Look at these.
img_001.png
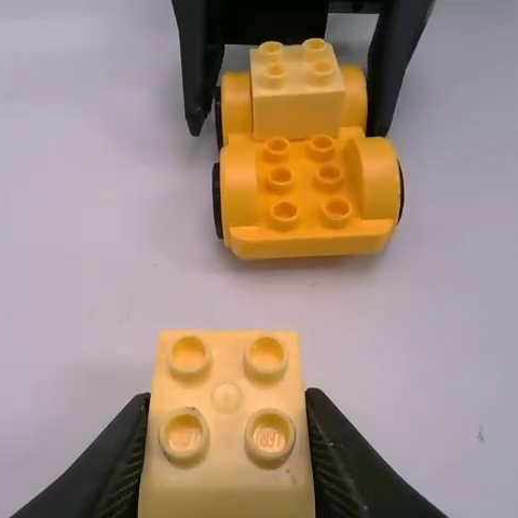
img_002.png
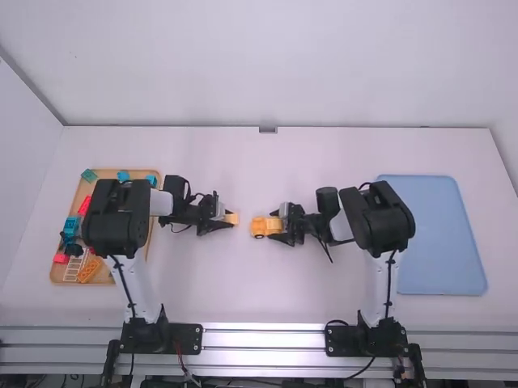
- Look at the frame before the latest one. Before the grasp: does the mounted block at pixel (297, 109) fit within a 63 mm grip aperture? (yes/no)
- Yes.
